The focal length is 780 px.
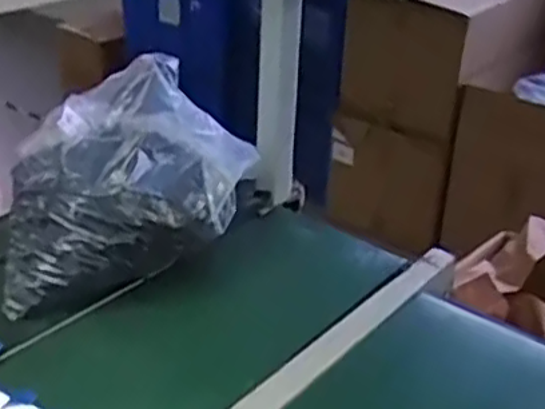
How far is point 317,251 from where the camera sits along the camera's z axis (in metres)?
1.162

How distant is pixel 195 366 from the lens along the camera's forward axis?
3.921 feet

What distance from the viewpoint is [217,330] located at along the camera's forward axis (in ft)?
3.914

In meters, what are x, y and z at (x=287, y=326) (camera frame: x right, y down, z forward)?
(0.024, 0.190, 1.204)

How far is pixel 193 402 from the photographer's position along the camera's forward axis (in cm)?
120.1

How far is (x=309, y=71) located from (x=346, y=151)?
259mm

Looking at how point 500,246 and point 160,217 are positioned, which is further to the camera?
point 500,246

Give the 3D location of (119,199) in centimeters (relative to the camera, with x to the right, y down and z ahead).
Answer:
(-18.5, -0.6, 94.7)

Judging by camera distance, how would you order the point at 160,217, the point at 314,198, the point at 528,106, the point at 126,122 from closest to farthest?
the point at 160,217 < the point at 126,122 < the point at 528,106 < the point at 314,198

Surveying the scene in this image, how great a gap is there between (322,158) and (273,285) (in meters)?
1.258

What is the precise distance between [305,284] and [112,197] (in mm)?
368

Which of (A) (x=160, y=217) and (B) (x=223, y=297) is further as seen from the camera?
(B) (x=223, y=297)

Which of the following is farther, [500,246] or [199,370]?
[500,246]

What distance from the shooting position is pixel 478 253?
55.75 inches

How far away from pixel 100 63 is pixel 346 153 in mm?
897

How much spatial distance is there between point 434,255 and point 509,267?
48.4 centimetres

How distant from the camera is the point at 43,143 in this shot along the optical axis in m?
0.997

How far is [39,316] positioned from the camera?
0.961m

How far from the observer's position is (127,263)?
3.154 feet

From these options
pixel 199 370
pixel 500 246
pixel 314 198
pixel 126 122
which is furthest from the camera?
pixel 314 198

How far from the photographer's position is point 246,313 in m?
1.196

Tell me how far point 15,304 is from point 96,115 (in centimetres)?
29.8

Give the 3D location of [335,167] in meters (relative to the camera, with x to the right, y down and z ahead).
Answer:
(0.182, -0.105, 2.213)
